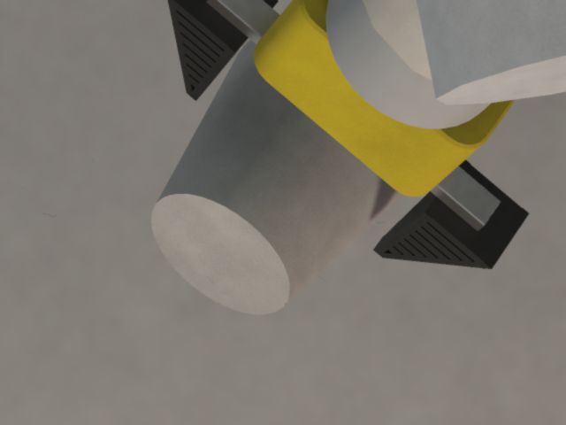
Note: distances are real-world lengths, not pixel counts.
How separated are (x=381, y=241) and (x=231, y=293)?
0.205 ft

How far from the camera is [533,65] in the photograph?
570mm

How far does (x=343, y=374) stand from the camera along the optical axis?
1.604 metres

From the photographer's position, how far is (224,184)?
0.767 m

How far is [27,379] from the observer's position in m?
1.604

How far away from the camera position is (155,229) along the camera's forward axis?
2.622 ft

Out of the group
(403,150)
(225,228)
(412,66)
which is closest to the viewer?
(412,66)

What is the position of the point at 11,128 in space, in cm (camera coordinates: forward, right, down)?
(161.7, -21.4, -6.6)

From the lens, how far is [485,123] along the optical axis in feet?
2.318

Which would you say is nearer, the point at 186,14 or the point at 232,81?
the point at 186,14

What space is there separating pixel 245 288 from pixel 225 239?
0.026 m

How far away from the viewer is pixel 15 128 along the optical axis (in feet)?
5.304

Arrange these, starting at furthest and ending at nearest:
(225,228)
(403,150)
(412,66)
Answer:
(225,228) → (403,150) → (412,66)

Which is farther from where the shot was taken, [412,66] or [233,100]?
[233,100]

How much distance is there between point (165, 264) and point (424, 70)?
975mm

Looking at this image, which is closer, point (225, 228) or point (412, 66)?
point (412, 66)

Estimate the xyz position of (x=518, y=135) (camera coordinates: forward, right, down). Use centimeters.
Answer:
(161.6, 18.6, -6.0)

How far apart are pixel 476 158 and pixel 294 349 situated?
0.207m

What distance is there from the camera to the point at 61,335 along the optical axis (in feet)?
5.269

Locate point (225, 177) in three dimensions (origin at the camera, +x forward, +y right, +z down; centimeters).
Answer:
(76.9, -2.2, -1.3)

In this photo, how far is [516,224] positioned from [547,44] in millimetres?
201

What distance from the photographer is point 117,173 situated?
161.4 centimetres

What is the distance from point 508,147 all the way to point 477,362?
0.171 metres
